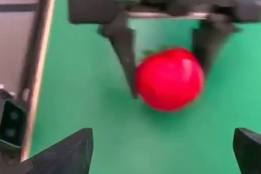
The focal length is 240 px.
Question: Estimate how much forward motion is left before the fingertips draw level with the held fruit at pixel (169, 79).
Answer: 0.116m ahead.

